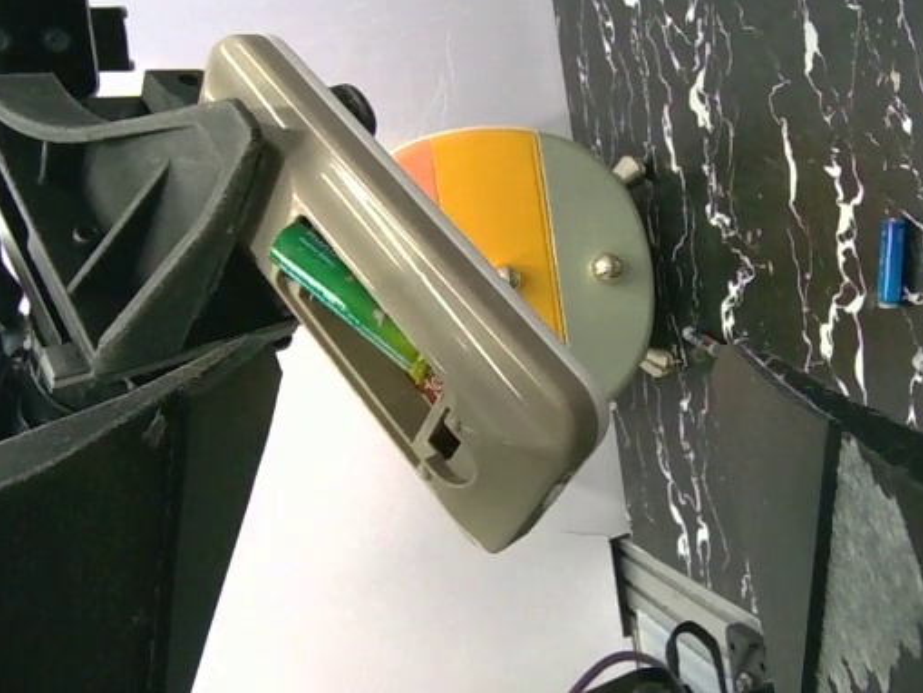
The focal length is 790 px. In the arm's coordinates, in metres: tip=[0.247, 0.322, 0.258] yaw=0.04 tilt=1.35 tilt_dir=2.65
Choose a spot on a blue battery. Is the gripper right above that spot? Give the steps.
Blue battery: at (891, 263)
Spot straight below the gripper: (491, 358)
Offset right in the image ~ -0.161 m (as if seen from straight overhead; perspective puts the point's pixel right of the landing spot)
Offset up in the image ~ -0.061 m (as if seen from straight overhead; perspective puts the point's pixel above the landing spot)
Image right, in the arm's axes = (cos(yaw), sin(yaw)) = (cos(0.04), sin(0.04)) = (0.999, 0.040)
Image up, in the arm's axes = (-sin(yaw), cos(yaw)) = (-0.040, 0.999)
Move = offset right * image right + offset up * image up = -0.161 * (0.999, 0.040) + (-0.061) * (-0.040, 0.999) = (-0.158, -0.067) m
Goal = tip + move = (0.247, 0.322) + (-0.158, -0.067) = (0.089, 0.255) m
Distance to move = sqrt((-0.158)**2 + (-0.067)**2) = 0.172 m
Lined up (within 0.02 m)? 0.172 >= 0.02, so no
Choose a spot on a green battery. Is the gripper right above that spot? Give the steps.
Green battery: at (345, 298)
Spot straight below the gripper: (491, 358)
Offset right in the image ~ -0.023 m
Offset up in the image ~ 0.006 m
Image right, in the arm's axes = (cos(yaw), sin(yaw)) = (cos(0.04), sin(0.04)) = (0.999, 0.040)
Image up, in the arm's axes = (-sin(yaw), cos(yaw)) = (-0.040, 0.999)
Move = offset right * image right + offset up * image up = -0.023 * (0.999, 0.040) + 0.006 * (-0.040, 0.999) = (-0.023, 0.005) m
Goal = tip + move = (0.247, 0.322) + (-0.023, 0.005) = (0.224, 0.327) m
Distance to move = sqrt((-0.023)**2 + 0.005**2) = 0.024 m
Lined up (within 0.02 m)? 0.024 >= 0.02, so no
